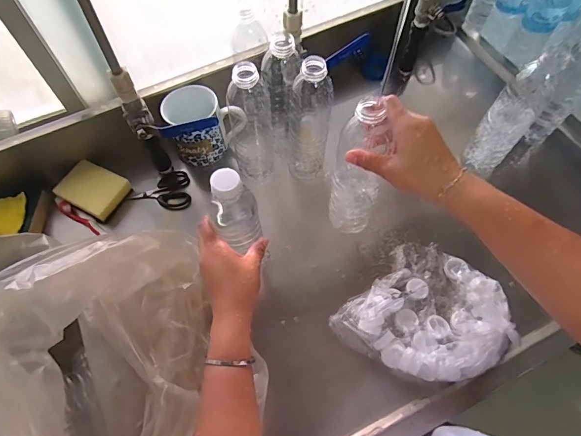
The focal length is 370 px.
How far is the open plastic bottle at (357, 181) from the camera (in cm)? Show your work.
Endpoints: (377, 96), (343, 233)
Real size: about 18.5 cm
Size in pixels = sqrt((377 - 343)^2 + (233 - 96)^2) = 141 px
Depth = focal length * real size / size in pixels = 370 * 18.5 / 141 = 48.5 cm
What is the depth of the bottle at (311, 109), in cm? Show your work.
Endpoints: (313, 55), (307, 178)
Real size: about 18.9 cm
Size in pixels = sqrt((313 - 307)^2 + (178 - 55)^2) = 123 px
Depth = focal length * real size / size in pixels = 370 * 18.9 / 123 = 56.9 cm
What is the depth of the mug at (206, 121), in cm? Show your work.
Endpoints: (161, 102), (228, 146)
Real size: about 13.4 cm
Size in pixels = sqrt((228 - 161)^2 + (146 - 102)^2) = 80 px
Depth = focal length * real size / size in pixels = 370 * 13.4 / 80 = 62.0 cm
